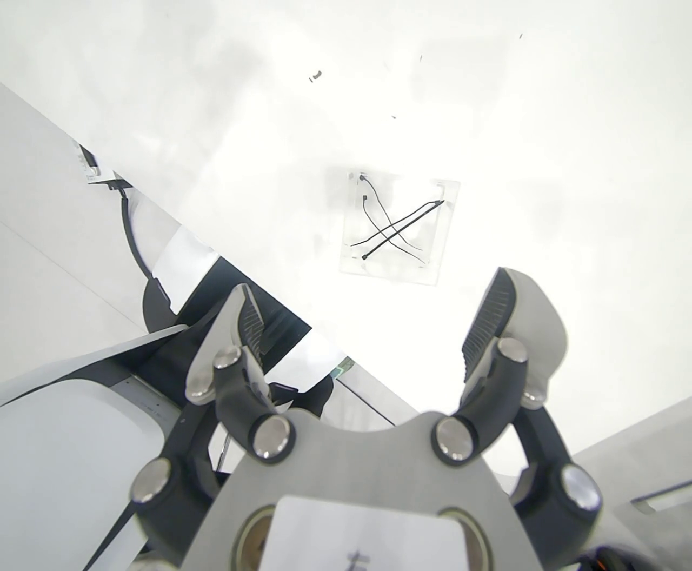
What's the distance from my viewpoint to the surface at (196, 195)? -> Approximately 10.4 inches
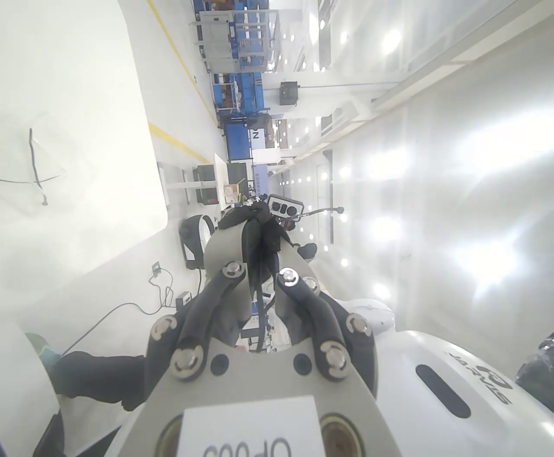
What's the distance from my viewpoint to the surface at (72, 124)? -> Approximately 12.7 inches
